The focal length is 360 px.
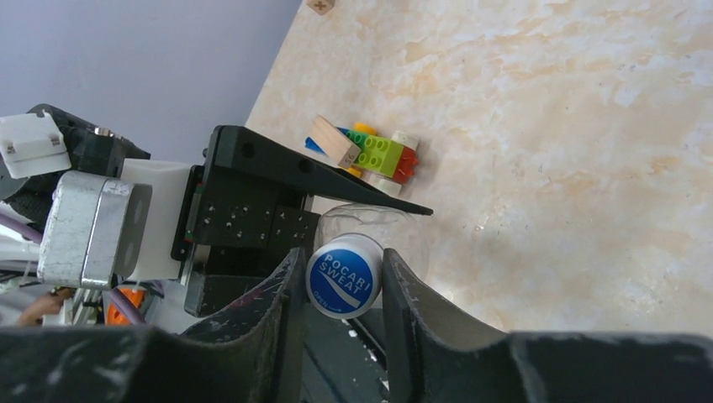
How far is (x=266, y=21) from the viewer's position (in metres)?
0.66

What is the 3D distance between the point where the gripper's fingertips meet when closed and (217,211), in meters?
0.08

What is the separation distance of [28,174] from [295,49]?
0.53 m

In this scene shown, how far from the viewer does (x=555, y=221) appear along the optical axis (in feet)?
0.86

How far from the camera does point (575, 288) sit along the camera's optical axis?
0.24 metres

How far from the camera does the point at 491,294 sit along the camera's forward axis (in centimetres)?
28.1

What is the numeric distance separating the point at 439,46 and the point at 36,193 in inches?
13.97

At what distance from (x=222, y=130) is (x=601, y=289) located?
0.811ft

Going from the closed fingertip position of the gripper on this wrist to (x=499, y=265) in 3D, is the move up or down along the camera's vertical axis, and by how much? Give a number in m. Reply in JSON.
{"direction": "down", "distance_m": 0.028}

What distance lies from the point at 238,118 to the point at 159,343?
0.73 m

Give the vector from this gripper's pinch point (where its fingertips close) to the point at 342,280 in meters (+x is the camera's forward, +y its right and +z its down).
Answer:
(-0.016, -0.001, 0.007)

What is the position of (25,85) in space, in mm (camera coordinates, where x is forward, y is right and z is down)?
(515, -474, -170)

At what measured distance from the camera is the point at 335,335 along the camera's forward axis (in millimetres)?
382

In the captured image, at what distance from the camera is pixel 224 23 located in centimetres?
62.5

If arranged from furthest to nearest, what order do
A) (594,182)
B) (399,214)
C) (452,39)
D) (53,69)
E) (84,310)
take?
(84,310), (53,69), (452,39), (594,182), (399,214)

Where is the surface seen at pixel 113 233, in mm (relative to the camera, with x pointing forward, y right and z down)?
(131, -88, 11)

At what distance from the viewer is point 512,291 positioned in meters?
0.27

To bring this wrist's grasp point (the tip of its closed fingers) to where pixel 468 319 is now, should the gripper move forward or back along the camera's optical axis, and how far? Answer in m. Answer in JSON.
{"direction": "back", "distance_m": 0.070}

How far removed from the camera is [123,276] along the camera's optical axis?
0.14 m

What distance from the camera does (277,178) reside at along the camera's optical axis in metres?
0.19

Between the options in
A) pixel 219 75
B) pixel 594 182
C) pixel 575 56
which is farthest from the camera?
pixel 219 75

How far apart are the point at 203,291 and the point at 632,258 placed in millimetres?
251

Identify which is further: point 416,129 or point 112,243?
point 416,129

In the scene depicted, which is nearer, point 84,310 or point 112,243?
point 112,243

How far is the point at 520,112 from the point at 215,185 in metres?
0.25

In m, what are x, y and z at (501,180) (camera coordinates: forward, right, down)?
(0.297, 0.118, -0.019)

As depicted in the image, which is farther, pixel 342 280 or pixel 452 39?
pixel 452 39
